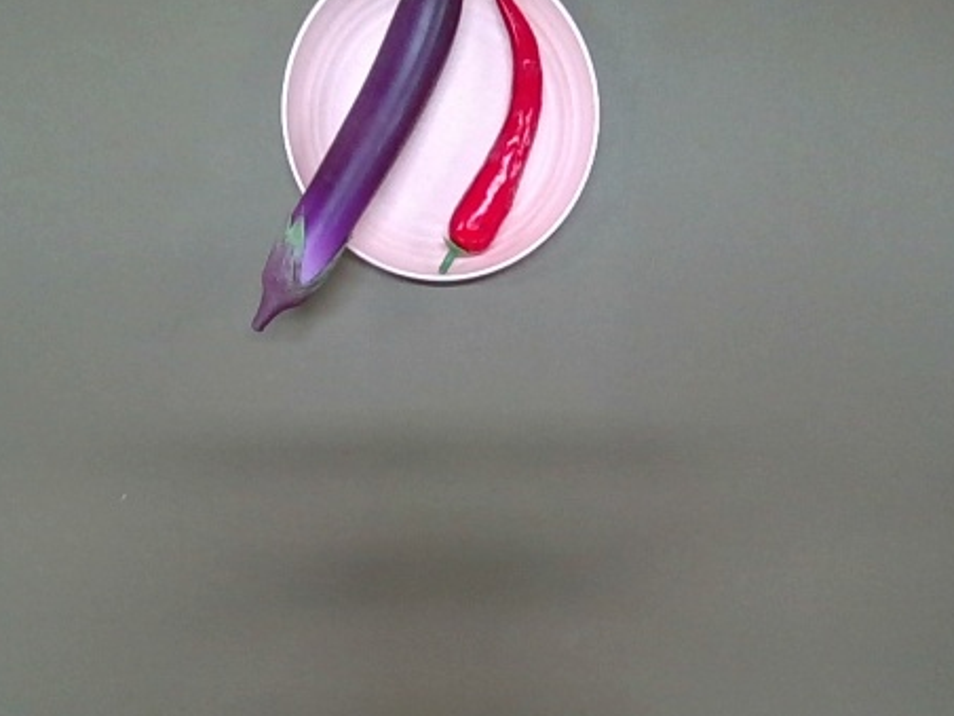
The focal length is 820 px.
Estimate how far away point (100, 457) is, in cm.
57.7
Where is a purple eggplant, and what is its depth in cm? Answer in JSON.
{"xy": [423, 28], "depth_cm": 49.0}
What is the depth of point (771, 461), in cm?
58.5
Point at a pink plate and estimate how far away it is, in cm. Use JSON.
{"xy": [404, 227], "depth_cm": 53.8}
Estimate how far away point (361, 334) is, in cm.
56.1
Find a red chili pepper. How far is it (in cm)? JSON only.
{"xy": [488, 201], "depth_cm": 52.6}
